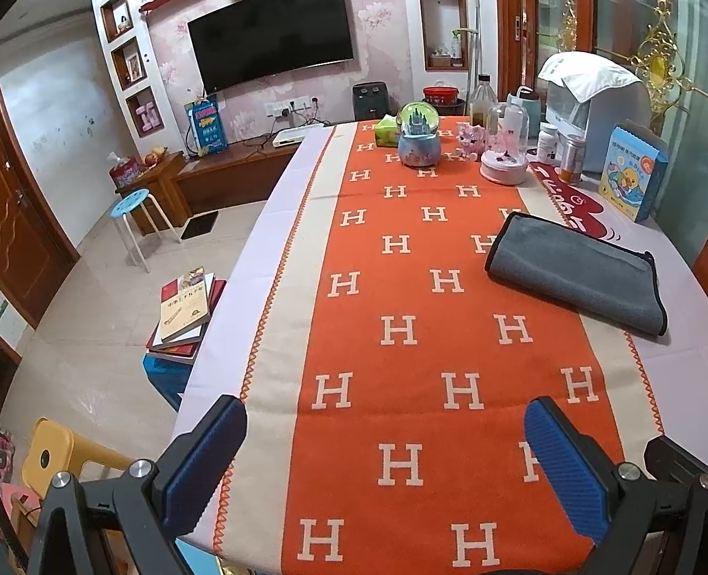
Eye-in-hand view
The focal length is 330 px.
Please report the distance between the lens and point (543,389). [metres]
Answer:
0.33 metres
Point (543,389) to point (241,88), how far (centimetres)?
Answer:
259 centimetres
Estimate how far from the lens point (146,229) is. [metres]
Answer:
2.36 metres
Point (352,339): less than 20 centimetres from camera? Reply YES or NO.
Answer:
NO
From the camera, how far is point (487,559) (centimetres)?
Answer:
21 centimetres
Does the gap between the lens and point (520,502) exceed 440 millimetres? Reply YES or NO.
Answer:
NO
